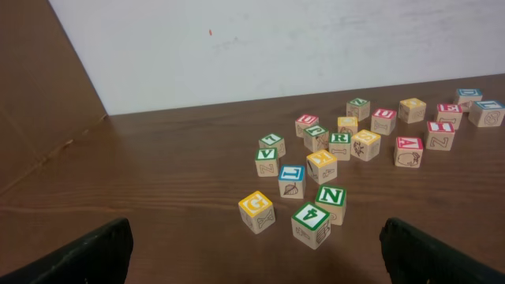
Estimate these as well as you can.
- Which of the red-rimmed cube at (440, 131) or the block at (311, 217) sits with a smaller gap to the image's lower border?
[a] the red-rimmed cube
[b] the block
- b
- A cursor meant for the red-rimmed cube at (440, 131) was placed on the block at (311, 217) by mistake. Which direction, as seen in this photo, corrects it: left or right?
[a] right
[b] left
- a
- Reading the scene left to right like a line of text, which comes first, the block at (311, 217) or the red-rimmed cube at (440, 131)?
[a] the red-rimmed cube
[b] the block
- b
